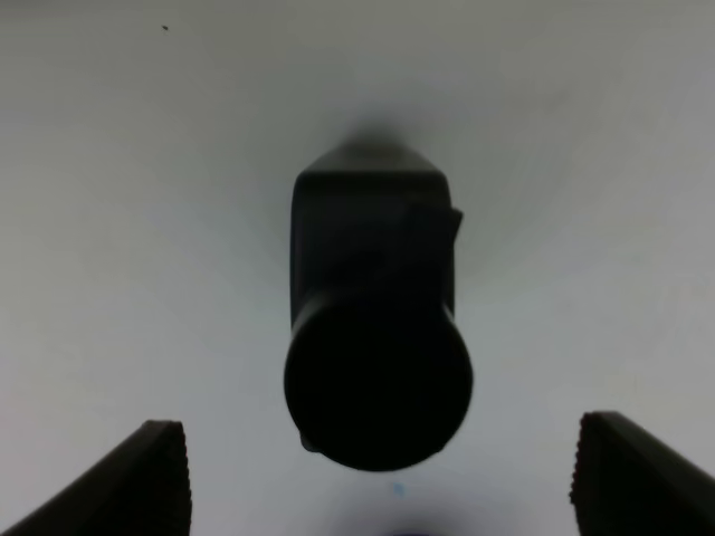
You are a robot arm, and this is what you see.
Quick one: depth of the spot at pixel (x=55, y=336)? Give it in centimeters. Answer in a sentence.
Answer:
The camera depth at the spot at pixel (x=55, y=336) is 23.3 cm.
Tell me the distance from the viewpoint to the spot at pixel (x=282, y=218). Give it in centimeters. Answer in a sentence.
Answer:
The spot at pixel (x=282, y=218) appears at a camera distance of 22.7 cm.
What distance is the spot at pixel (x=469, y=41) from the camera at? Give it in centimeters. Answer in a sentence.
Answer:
The distance from the camera to the spot at pixel (x=469, y=41) is 21.6 cm.
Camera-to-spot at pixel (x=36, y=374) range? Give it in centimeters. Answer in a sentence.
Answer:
The spot at pixel (x=36, y=374) appears at a camera distance of 23.6 cm.
